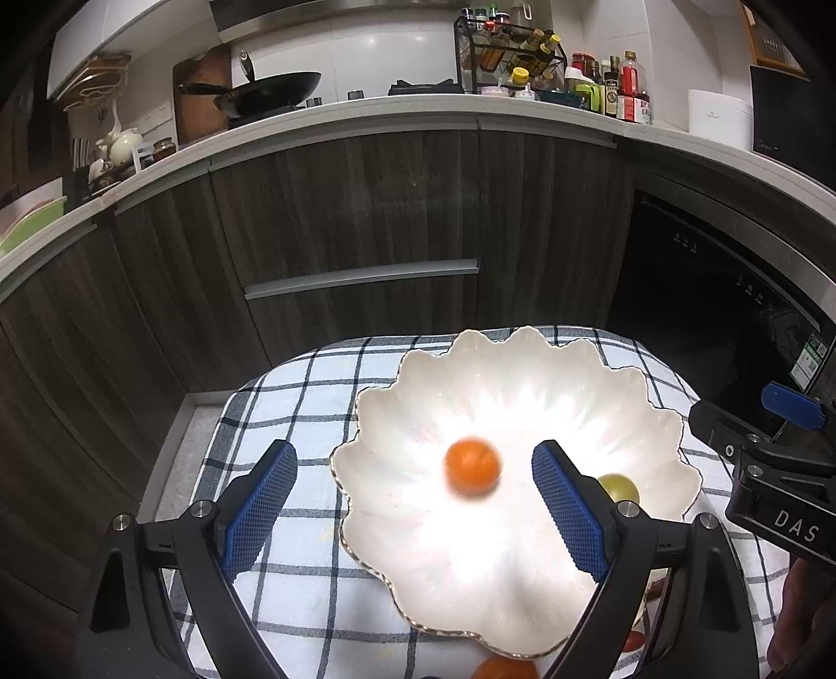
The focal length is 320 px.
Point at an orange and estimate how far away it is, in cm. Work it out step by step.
Position in the image: (471, 460)
Edges: (445, 470), (500, 462)
Size in the image = sqrt((500 - 445)^2 + (470 - 462)^2) = 56 px
Real size ≈ 4.3 cm
Depth = focal length * real size / size in the image = 320 * 4.3 / 56 = 24.6 cm
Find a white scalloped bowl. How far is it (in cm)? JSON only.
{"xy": [486, 569], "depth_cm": 19.4}
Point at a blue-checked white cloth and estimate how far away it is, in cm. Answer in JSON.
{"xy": [329, 621], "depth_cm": 16.8}
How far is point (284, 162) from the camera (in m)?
0.539
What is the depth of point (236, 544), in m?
0.060
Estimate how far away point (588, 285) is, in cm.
79.0
